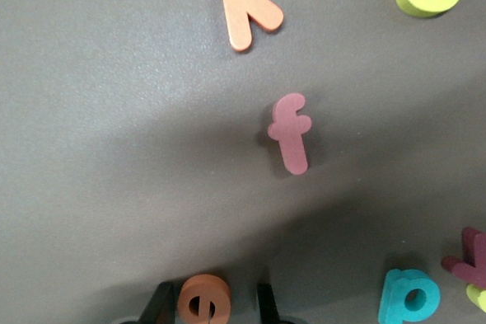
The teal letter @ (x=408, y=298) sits 15.6 cm from the camera.
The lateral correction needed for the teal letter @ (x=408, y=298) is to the right.
